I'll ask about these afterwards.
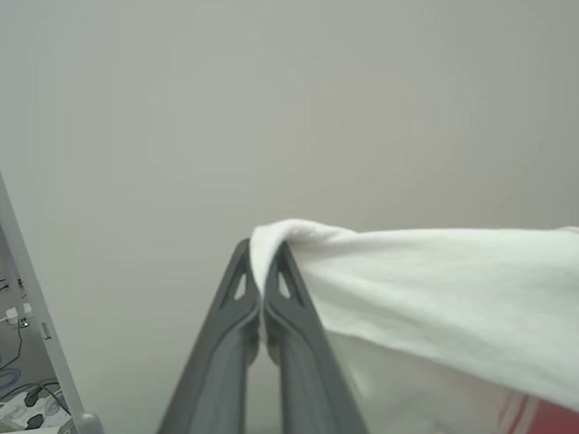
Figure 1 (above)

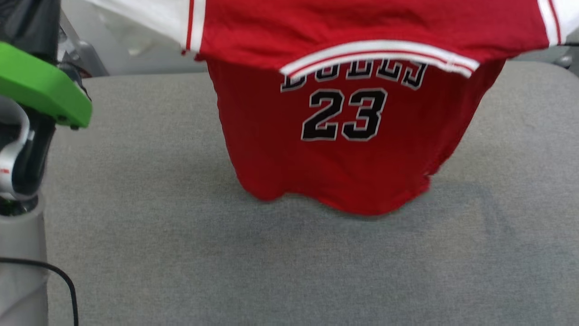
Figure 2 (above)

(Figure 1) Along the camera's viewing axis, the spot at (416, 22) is 51.8 cm out.
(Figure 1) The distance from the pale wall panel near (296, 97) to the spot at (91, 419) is 68.9 cm.
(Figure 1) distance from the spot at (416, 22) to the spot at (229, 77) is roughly 25.4 cm
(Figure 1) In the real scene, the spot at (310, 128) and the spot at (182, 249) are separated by 26.8 cm, point to point.
